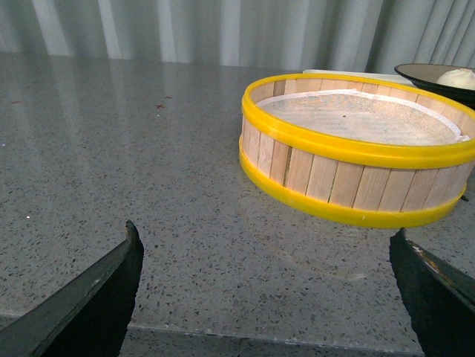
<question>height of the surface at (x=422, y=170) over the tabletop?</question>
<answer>5.1 cm</answer>
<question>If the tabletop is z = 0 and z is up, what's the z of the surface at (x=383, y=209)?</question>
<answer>1.7 cm</answer>
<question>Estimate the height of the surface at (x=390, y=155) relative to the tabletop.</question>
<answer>6.1 cm</answer>
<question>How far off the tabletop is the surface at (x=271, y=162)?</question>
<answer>3.2 cm</answer>
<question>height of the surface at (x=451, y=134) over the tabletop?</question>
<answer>3.9 cm</answer>
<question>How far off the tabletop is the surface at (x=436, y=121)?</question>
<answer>4.2 cm</answer>
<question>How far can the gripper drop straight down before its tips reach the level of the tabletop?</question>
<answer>7.3 cm</answer>
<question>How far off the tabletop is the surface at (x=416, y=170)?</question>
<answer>5.1 cm</answer>
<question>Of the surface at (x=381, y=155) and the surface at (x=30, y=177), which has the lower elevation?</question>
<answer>the surface at (x=30, y=177)</answer>
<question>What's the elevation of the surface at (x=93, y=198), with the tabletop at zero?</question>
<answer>0.0 cm</answer>
